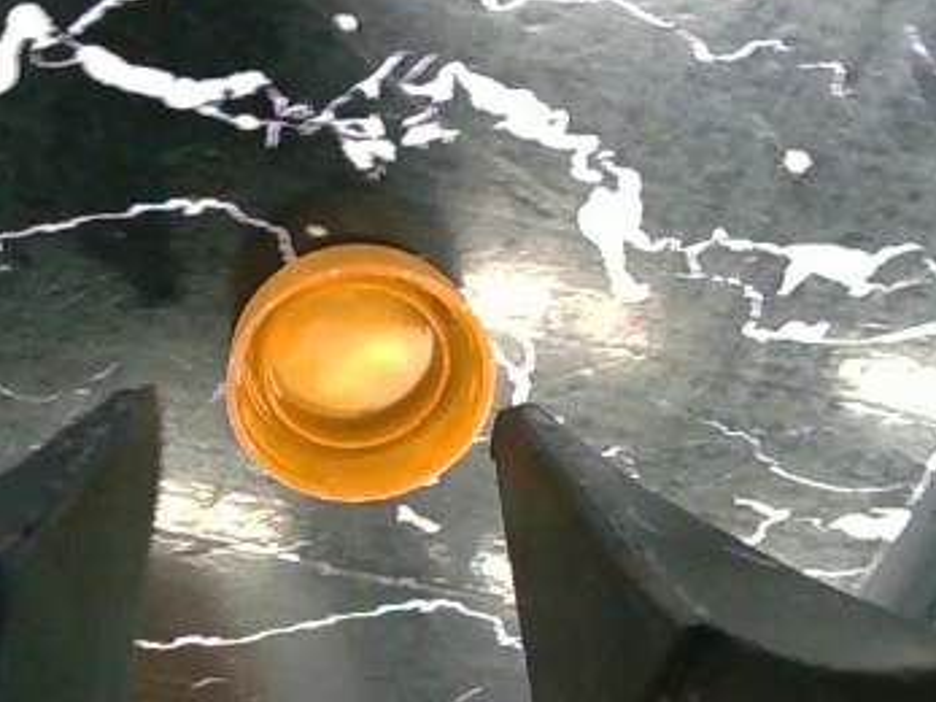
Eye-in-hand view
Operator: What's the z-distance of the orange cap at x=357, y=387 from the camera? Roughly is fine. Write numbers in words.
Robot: Seventeen centimetres
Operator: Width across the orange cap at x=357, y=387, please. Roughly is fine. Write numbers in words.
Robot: Four centimetres
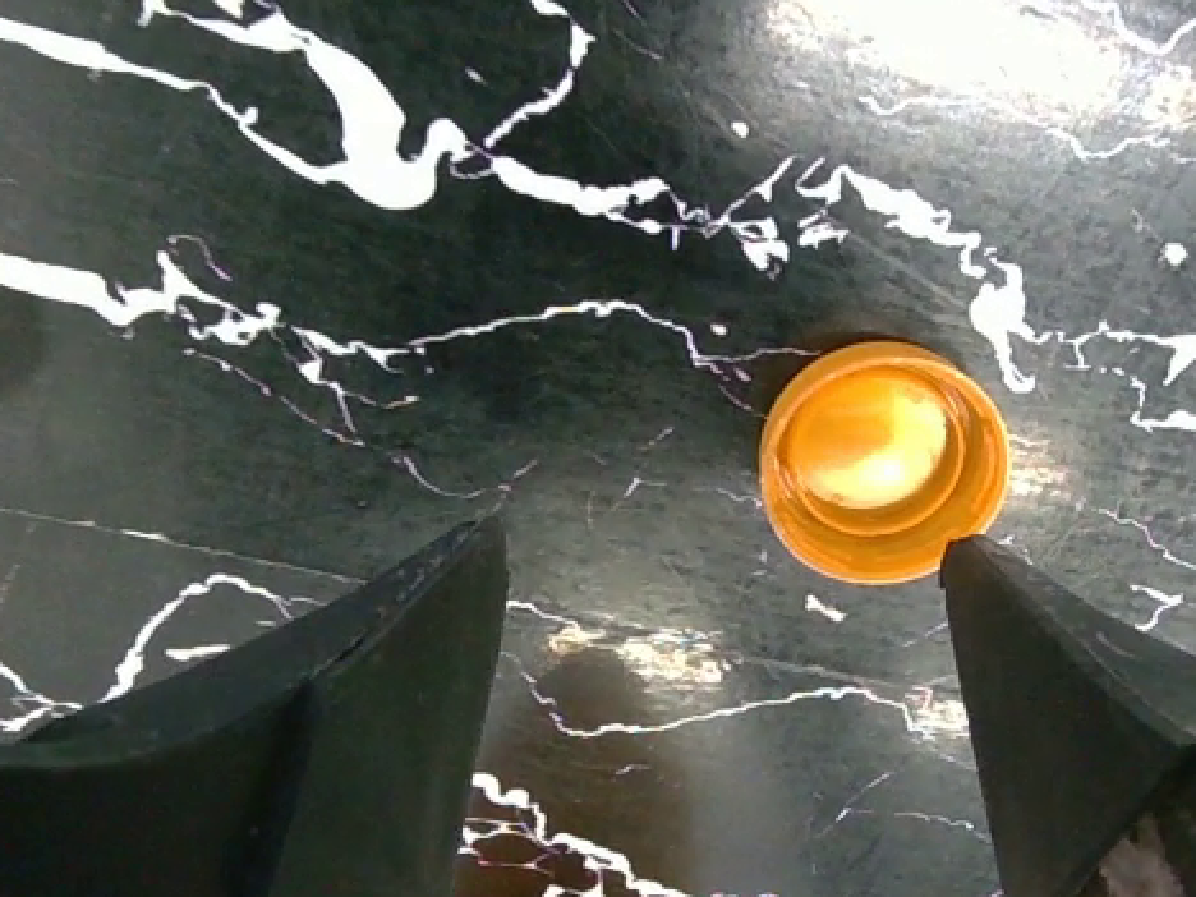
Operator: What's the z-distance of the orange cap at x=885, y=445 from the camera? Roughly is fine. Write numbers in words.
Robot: Seventeen centimetres
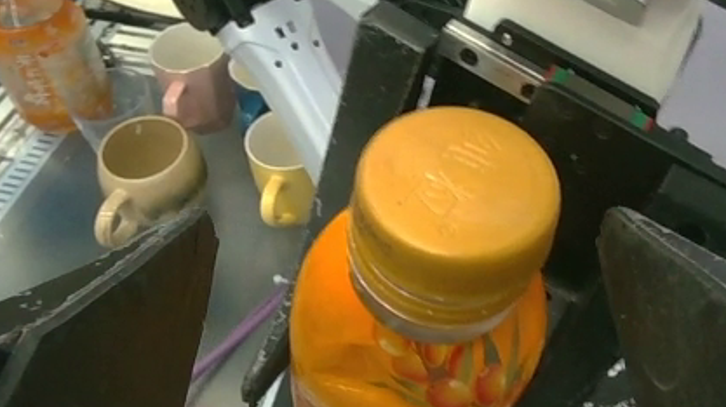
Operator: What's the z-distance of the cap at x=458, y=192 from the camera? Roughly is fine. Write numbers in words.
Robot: Twelve centimetres
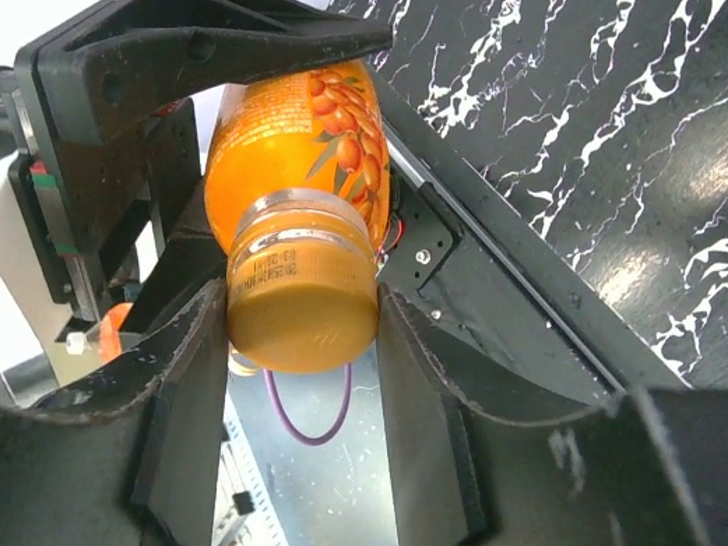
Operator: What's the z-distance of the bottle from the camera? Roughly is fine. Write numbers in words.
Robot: Fifteen centimetres
